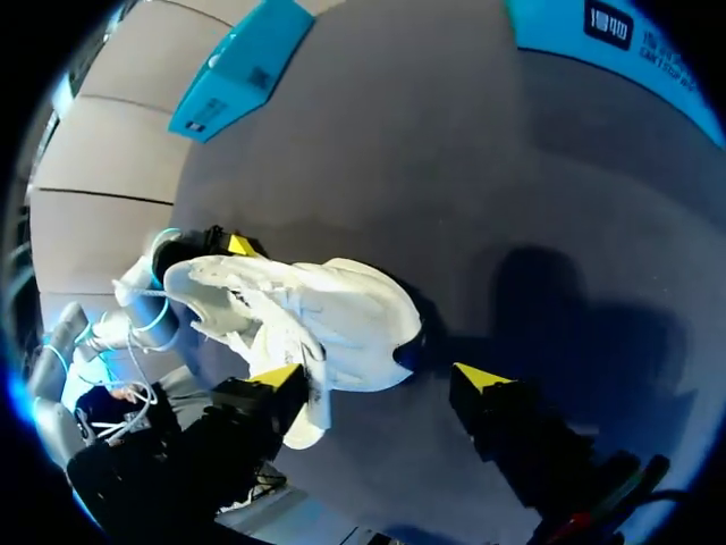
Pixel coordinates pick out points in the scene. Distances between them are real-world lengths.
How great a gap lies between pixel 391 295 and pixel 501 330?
0.292 ft

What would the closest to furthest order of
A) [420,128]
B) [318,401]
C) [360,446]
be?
[318,401] < [420,128] < [360,446]

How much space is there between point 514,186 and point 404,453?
259mm

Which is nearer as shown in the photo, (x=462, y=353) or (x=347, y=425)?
(x=462, y=353)

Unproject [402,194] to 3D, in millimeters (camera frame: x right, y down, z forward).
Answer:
(20, -73, 196)

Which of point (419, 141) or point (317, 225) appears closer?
point (419, 141)

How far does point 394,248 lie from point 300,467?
1.116 feet

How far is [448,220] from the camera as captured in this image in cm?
17.8

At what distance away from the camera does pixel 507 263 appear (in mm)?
157

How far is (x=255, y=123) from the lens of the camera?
324 mm

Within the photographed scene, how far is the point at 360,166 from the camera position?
216 millimetres

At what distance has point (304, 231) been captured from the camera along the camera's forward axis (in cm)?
24.8

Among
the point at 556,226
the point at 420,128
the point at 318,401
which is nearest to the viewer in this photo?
the point at 318,401

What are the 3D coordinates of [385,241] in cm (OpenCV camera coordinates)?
(0.5, -3.3, 20.3)

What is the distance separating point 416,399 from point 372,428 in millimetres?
64

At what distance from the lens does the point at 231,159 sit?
355 mm

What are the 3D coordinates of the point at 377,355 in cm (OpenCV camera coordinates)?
(-0.1, 4.7, 14.2)

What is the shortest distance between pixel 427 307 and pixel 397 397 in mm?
88

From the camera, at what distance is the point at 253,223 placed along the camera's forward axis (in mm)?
297

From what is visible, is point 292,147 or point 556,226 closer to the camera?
point 556,226

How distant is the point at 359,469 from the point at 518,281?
262 millimetres

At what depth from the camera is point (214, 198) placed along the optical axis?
37.7cm

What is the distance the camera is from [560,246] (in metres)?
0.14
